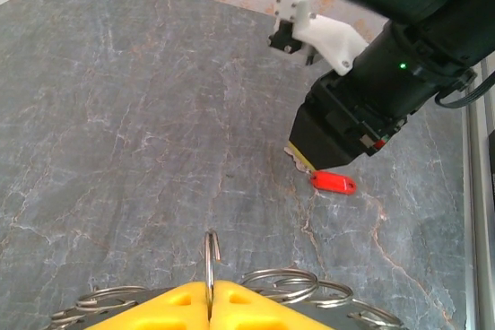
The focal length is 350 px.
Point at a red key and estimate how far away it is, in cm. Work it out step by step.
Position in the image: (325, 181)
Edges: (310, 178), (356, 186)
Apparent size = sqrt((356 - 310)^2 + (186 - 178)^2) = 47 px
Real size: about 4.8 cm
Distance from the camera = focal length * real size / apparent size = 350 * 4.8 / 47 = 35.7 cm
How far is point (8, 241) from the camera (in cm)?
30.5
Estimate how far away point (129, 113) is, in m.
0.42
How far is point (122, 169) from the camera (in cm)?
36.3
